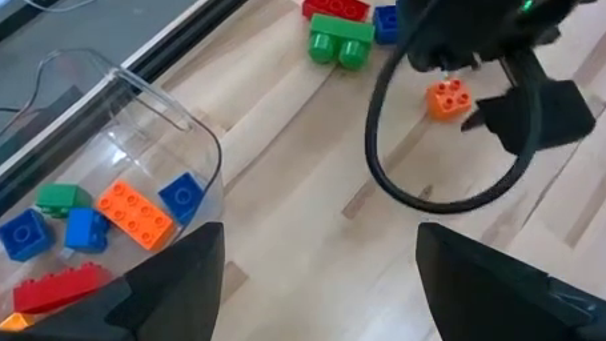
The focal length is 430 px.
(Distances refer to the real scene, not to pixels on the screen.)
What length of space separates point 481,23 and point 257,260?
0.829 feet

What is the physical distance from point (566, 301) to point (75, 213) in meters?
0.355

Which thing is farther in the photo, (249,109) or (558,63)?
(558,63)

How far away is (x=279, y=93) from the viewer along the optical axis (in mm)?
433

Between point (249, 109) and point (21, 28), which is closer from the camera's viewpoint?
point (249, 109)

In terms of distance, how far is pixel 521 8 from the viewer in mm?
201

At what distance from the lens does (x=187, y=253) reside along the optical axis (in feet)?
0.278

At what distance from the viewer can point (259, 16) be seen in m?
0.465

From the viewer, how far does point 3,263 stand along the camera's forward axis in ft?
1.195

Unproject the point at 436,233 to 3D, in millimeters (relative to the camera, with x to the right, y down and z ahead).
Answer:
(30, 14, 98)

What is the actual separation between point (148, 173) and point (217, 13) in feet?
0.608

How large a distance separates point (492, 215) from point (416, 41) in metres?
0.195

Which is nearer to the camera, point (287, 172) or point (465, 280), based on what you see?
point (465, 280)

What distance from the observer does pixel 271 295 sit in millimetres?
365

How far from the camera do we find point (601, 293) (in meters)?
0.376

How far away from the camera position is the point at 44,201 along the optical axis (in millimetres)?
344

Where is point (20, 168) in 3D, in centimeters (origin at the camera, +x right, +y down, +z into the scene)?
(-25.8, -0.2, 38.0)
